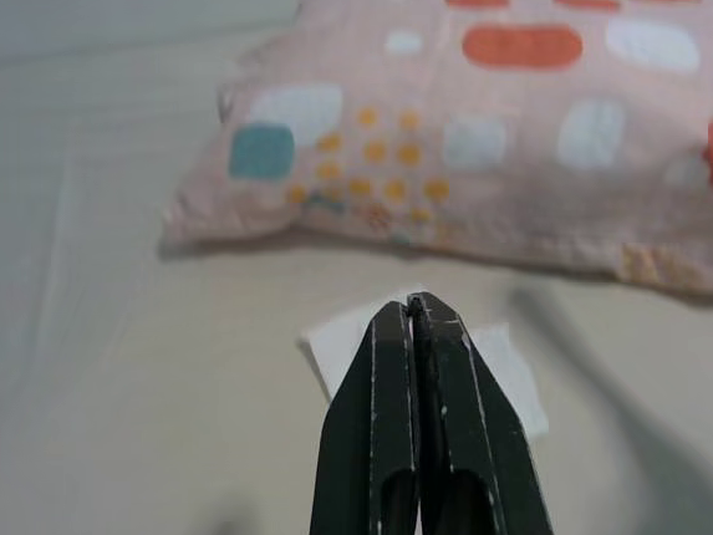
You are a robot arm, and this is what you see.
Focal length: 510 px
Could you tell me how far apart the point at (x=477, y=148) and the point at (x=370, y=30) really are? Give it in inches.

4.9 in

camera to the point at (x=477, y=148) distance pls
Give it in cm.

31.7 cm

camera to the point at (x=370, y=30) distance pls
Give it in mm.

362 mm

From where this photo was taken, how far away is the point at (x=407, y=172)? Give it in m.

0.330 m

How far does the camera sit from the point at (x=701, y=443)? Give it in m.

0.282 m

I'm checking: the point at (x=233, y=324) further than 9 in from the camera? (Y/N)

Y

